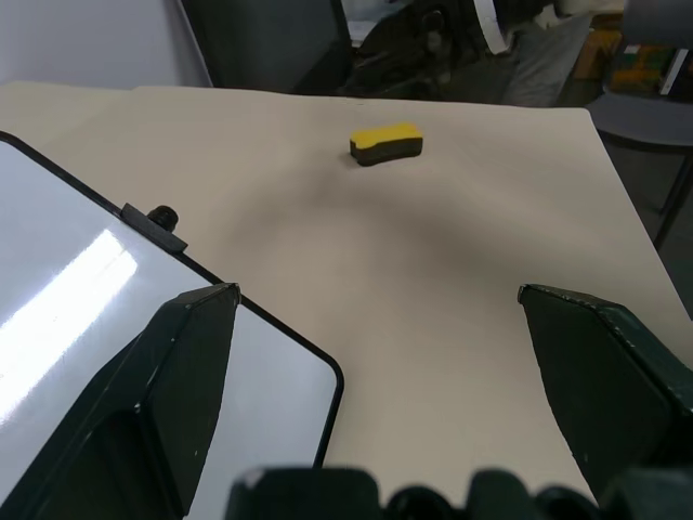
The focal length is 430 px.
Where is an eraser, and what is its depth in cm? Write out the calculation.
Pixel: (388, 143)
Endpoints: (349, 150), (422, 138)
Apparent span = sqrt((422 - 349)^2 + (150 - 138)^2) = 74 px
Actual span ≈ 7.7 cm
Depth = focal length * actual span / apparent span = 430 * 7.7 / 74 = 44.7 cm
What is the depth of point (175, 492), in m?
0.066
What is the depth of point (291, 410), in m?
0.197
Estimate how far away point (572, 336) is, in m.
0.082
